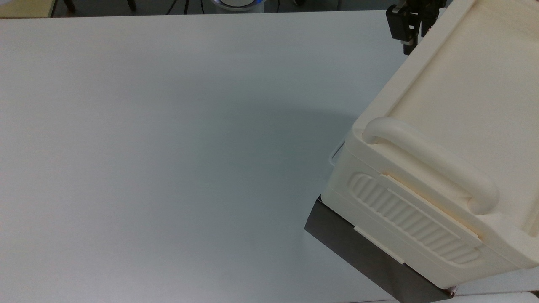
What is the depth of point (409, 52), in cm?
60.7
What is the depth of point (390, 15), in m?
0.548
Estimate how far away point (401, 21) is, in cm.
54.2
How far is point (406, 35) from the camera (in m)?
0.566
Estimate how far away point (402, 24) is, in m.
0.547
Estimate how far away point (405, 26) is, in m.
0.551
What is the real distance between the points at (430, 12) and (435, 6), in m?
0.022
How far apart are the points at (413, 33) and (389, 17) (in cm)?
5.3
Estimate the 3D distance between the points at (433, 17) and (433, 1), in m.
0.040
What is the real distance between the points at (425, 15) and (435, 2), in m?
0.038
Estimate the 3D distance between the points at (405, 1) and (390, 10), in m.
0.023
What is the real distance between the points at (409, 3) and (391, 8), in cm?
2.9
